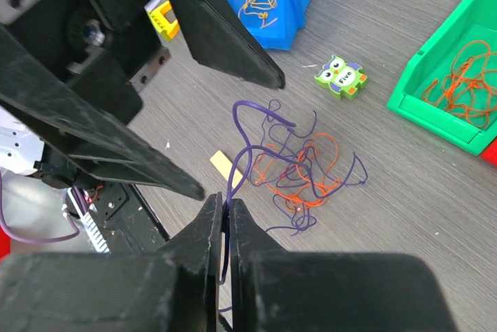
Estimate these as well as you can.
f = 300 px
How far should the jaws open to grab the owl block at pixel (341, 77)? Measure in mm. 66 mm
Please report the distance between the lens and the small wooden block at pixel (221, 162). Measure in mm. 503 mm
I'd like to know the distance between the small wooden block at pixel (221, 162) and the owl block at pixel (341, 77). Measure in mm. 230 mm
So how far away from us is the owl block at pixel (341, 77) in this picture? Measure in mm. 453 mm
